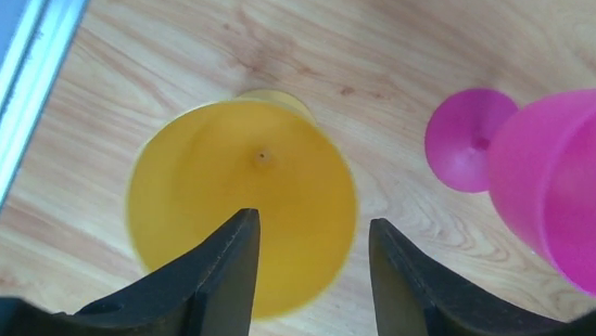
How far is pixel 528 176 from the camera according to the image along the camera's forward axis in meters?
0.18

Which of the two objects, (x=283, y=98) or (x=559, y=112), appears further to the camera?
(x=283, y=98)

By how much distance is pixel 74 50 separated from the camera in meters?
0.31

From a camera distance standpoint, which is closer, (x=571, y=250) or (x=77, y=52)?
(x=571, y=250)

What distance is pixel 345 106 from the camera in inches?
12.70

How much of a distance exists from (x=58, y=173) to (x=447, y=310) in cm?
31.6

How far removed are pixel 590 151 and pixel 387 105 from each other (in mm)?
131

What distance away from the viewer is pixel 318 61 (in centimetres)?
31.7

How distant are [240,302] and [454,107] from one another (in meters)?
0.25

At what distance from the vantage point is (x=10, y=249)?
33.6cm

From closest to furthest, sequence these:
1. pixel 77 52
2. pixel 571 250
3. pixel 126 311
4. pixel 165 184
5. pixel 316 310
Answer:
1. pixel 126 311
2. pixel 165 184
3. pixel 571 250
4. pixel 77 52
5. pixel 316 310

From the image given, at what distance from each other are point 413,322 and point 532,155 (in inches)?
4.89

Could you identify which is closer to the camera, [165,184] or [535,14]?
[165,184]

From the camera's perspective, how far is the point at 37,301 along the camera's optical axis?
0.34 metres

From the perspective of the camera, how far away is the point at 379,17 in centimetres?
31.3

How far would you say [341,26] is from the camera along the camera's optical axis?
313 millimetres

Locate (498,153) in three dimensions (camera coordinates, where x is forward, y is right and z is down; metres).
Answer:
(0.210, 0.092, -0.007)

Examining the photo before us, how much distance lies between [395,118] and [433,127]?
28mm

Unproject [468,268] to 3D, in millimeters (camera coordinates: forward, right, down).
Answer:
(347, 128, 75)

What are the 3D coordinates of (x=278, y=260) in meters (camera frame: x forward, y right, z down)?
(0.186, -0.008, 0.037)

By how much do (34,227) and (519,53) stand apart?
0.36 meters

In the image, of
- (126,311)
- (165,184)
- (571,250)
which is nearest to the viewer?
(126,311)

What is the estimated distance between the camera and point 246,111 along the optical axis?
6.53 inches
